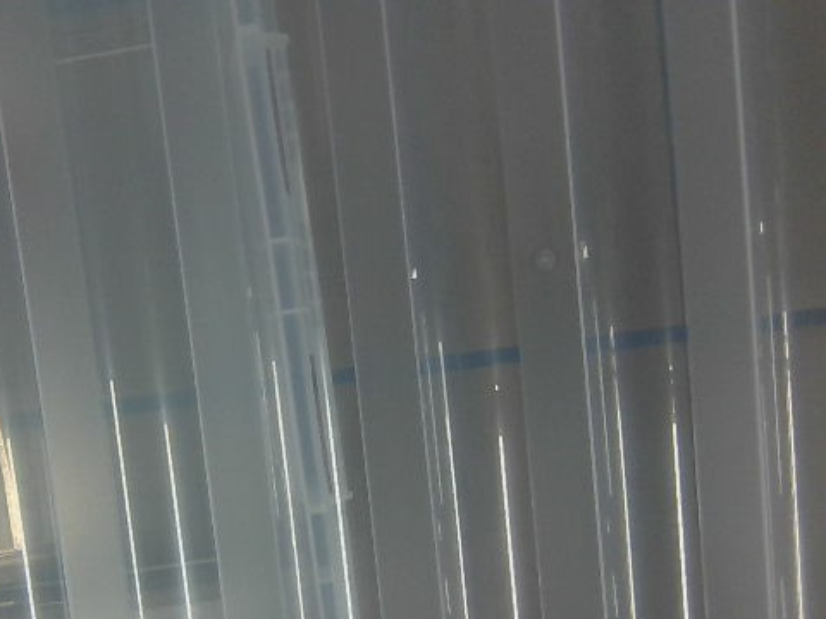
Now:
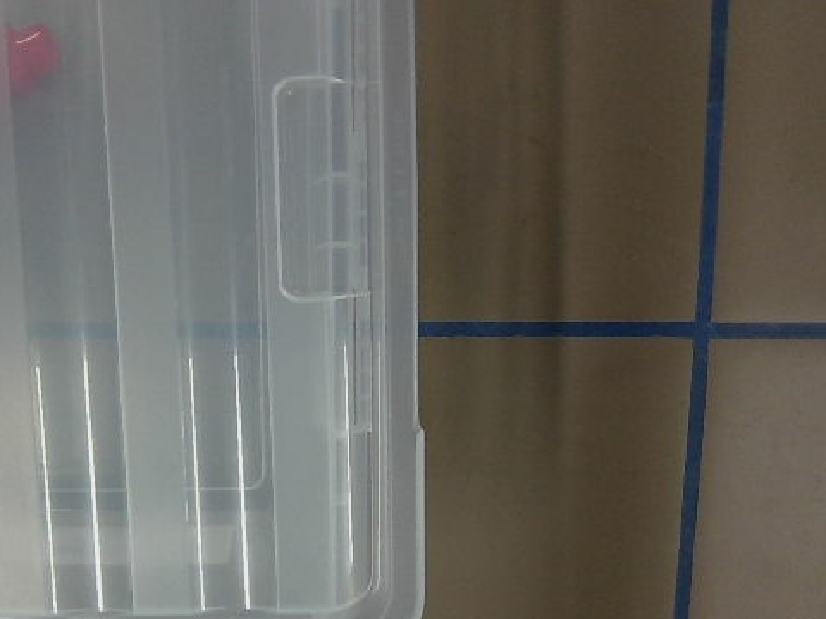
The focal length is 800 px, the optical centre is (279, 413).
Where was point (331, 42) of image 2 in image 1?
[250, 104]
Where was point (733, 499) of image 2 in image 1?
[754, 501]
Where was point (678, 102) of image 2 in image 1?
[635, 101]
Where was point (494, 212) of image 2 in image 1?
[460, 239]
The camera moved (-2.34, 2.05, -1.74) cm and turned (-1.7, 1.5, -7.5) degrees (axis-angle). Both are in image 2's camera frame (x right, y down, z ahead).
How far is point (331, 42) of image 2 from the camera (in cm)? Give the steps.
Same point in image 1: (250, 104)
Lens distortion: small
With the camera's turn undone = (250, 104) rotated by (1.7, -1.5, 7.5) degrees = (271, 74)
Disparity in x = 271 − 331 = -60 px
Pixels from centre = 271 − 279 = -8 px
Depth = (focal length × move right − pixels from centre × move ahead) / disparity = (800 × (-2.34) − (-8) × (-1.74)) / (-60) = (-1872 − 13.92) / (-60) = -1885.92 / (-60) = 31.4 cm
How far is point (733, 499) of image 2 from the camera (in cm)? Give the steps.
Same point in image 1: (754, 501)
Lens distortion: small
With the camera's turn undone = (754, 501) rotated by (1.7, -1.5, 7.5) degrees = (711, 535)
Disparity in y = 535 − 499 = 36 px
Pixels from centre = 535 − 413 = 122 px
Depth = (focal length × move down − pixels from centre × move ahead) / disparity = (800 × 2.05 − 122 × (-1.74)) / 36 = (1640 − (-212.28)) / 36 = 1852.28 / 36 = 51.5 cm
